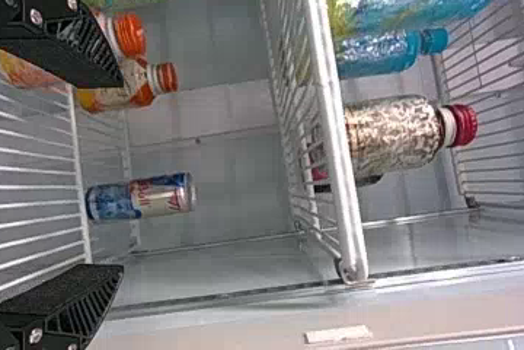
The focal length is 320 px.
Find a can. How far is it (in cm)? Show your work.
Position in the image: (141, 197)
Edges: (86, 207), (191, 190)
Size in the image = sqrt((191 - 86)**2 + (207 - 190)**2) = 106 px
Real size ~ 13.4 cm
Depth = focal length * real size / size in the image = 320 * 13.4 / 106 = 40.5 cm
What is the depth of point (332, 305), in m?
0.217
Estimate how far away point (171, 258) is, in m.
0.465
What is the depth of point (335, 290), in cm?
23.7
